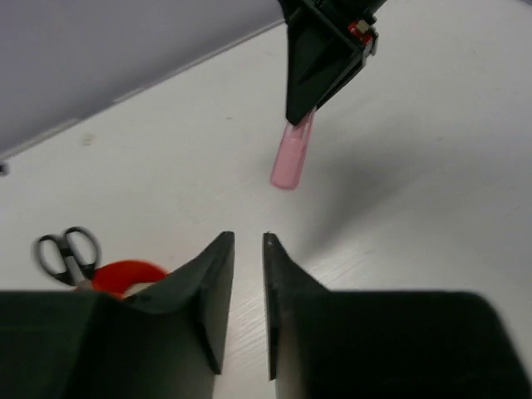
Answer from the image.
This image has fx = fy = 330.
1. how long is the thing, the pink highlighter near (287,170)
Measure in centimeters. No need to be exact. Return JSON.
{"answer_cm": 6}
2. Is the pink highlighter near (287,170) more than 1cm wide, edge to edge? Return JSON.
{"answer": true}
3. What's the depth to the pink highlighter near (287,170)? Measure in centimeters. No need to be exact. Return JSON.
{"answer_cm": 29}
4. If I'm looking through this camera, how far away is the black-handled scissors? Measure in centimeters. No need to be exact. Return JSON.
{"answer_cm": 35}
